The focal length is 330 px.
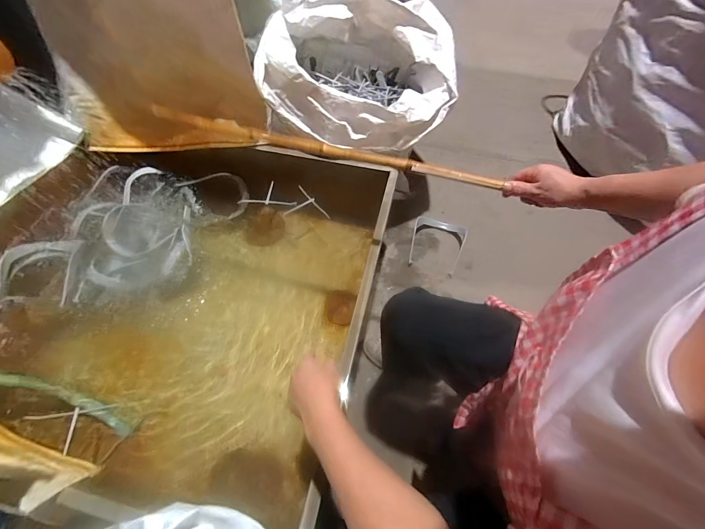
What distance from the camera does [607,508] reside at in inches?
6.78

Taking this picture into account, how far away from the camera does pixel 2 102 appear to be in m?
0.786

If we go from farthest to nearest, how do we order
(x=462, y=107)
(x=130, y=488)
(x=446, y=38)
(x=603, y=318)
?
(x=462, y=107) > (x=446, y=38) > (x=130, y=488) > (x=603, y=318)

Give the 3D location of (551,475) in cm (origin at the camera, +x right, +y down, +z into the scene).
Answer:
(12.6, 13.3, 20.9)

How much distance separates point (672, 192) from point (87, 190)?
47.53 inches

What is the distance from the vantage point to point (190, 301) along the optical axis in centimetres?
76.0

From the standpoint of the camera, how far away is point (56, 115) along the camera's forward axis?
85.5cm

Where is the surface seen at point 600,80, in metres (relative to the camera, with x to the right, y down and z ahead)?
(0.798, -0.590, 1.064)

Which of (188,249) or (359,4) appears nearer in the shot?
(188,249)

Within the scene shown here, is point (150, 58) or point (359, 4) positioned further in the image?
point (359, 4)

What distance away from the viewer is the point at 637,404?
0.179 meters

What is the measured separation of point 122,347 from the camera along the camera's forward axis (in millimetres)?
770

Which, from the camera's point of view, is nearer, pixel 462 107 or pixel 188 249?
pixel 188 249

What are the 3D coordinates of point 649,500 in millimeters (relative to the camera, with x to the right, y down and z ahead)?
(140, 111, 156)

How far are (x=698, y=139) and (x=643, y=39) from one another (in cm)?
31.9

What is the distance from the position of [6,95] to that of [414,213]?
1.126 m

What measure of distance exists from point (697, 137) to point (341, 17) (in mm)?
998

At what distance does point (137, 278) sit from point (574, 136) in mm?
1446

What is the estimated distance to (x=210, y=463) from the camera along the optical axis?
2.244ft

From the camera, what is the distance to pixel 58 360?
715mm

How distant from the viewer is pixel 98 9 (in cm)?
67.5

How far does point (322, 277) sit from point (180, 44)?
24.95 inches

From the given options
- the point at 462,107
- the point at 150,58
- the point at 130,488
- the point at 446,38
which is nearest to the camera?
the point at 130,488
